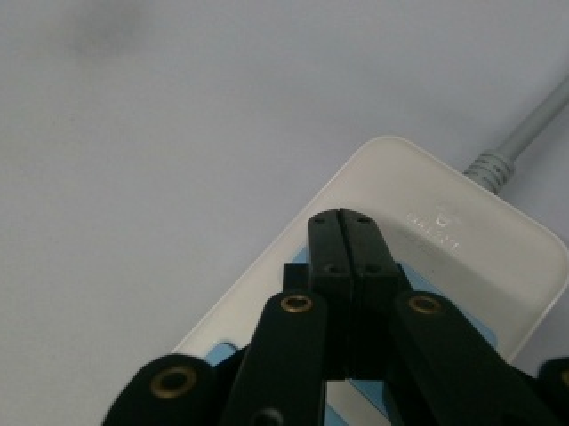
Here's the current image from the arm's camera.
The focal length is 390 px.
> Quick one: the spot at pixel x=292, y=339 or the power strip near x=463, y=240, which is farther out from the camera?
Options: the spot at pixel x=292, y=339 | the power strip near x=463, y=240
the power strip near x=463, y=240
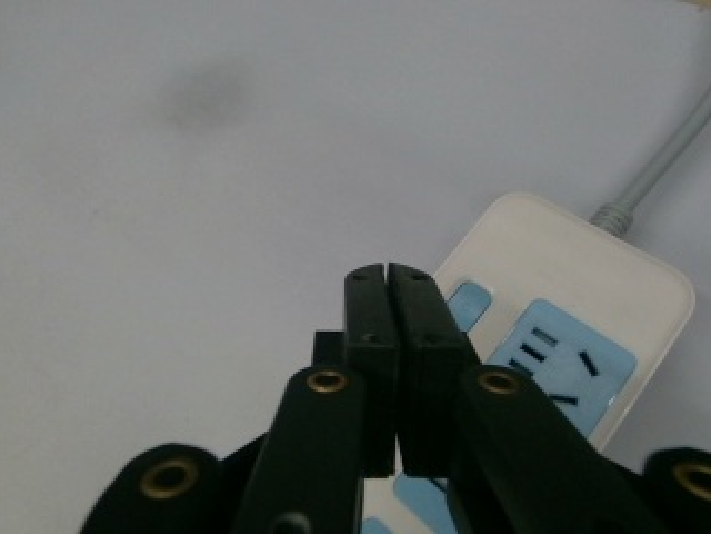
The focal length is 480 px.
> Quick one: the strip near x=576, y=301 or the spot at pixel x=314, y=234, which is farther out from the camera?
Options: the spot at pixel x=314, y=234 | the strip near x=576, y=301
the spot at pixel x=314, y=234
